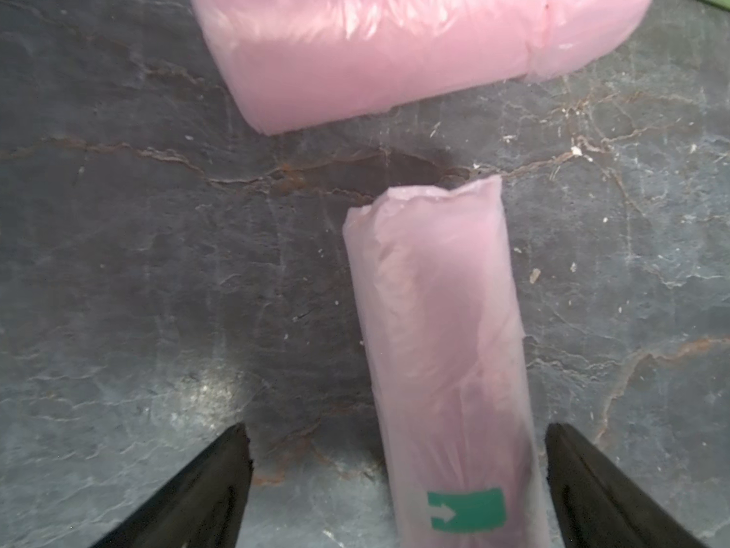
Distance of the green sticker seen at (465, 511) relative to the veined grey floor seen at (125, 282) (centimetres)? 12.1 cm
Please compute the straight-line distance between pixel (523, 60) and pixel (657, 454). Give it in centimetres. 17.0 cm
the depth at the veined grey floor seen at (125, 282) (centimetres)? 11.4 cm
